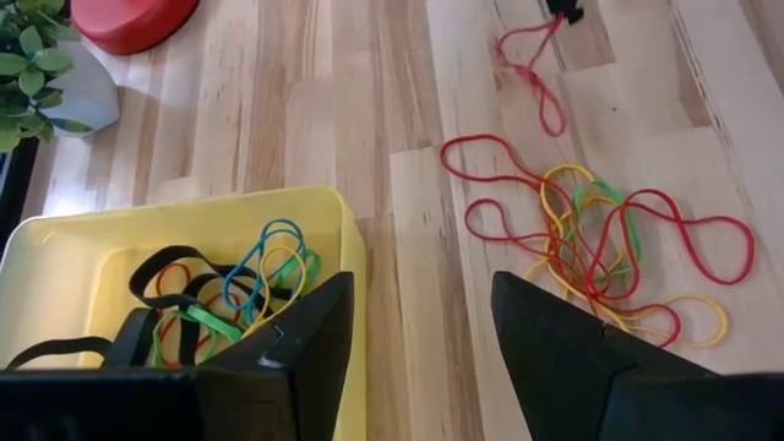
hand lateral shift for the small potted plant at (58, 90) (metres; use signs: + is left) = 0.28
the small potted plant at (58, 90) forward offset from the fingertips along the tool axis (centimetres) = 23
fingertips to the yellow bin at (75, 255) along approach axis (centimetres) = 19
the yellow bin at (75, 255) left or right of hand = left
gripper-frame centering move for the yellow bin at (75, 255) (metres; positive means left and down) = (0.27, 0.08)
